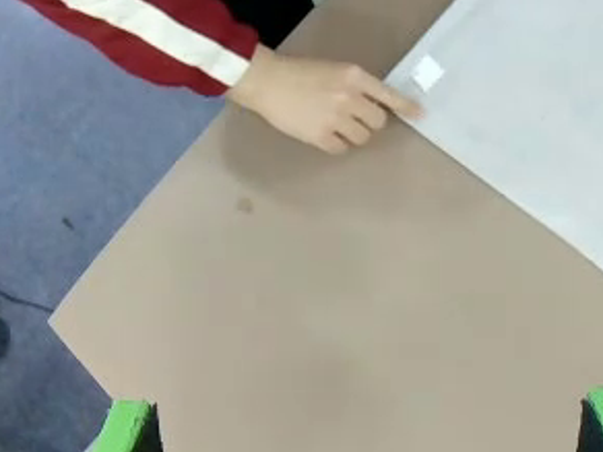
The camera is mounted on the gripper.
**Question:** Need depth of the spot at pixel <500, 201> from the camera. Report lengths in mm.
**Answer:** ~731 millimetres

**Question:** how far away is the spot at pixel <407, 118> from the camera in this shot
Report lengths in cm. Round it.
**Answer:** ~76 centimetres

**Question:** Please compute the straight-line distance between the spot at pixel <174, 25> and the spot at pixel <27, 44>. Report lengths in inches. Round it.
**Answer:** ~66 inches

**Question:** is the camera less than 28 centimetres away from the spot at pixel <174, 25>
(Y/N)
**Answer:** N

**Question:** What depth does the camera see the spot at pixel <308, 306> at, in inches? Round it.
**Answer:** ~30 inches

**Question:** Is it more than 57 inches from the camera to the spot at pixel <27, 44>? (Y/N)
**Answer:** Y

